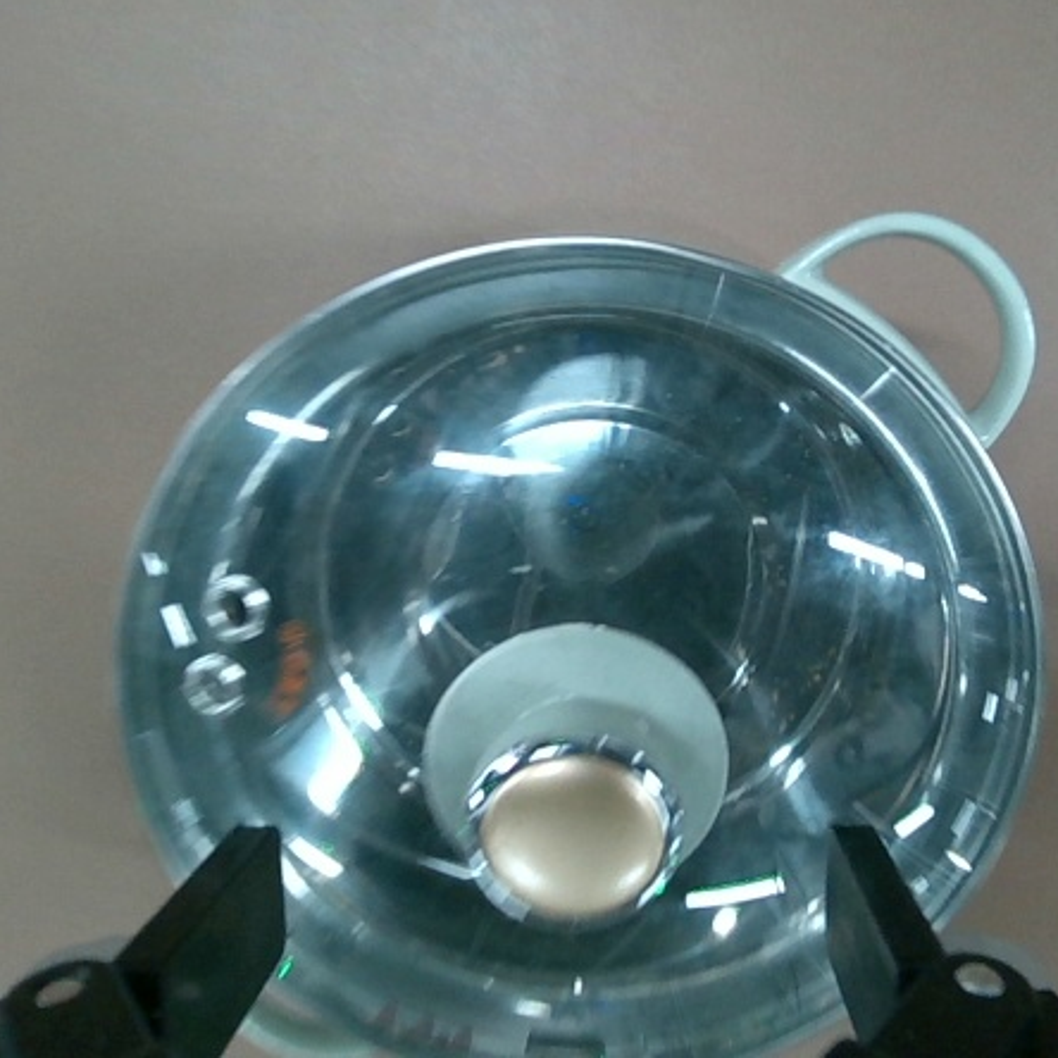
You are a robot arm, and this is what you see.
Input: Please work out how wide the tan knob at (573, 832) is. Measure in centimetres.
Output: Close to 3.6 centimetres.
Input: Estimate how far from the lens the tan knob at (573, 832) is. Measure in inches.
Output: Its depth is about 7.0 inches.
